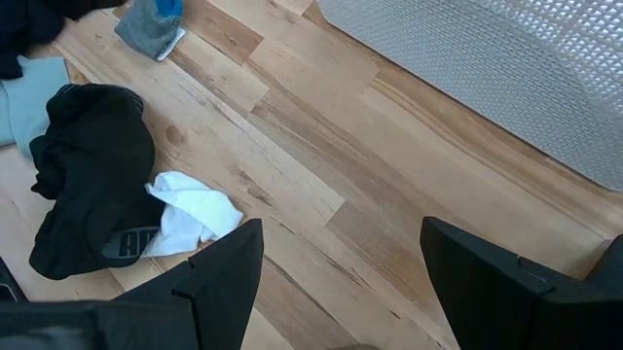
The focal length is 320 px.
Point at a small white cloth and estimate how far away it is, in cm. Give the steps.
Position in the image: (201, 217)
Endpoints: (191, 250), (195, 180)
Span in pixels = sqrt((195 - 191)**2 + (250 - 180)**2) = 70 px
Actual span ~ 7.2 cm
Depth = focal length * actual span / span in pixels = 320 * 7.2 / 70 = 32.9 cm
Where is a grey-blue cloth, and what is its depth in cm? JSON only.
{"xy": [26, 92], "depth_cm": 42.7}
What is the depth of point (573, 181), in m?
0.260
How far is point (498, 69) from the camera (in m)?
0.213
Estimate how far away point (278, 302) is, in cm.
29.3
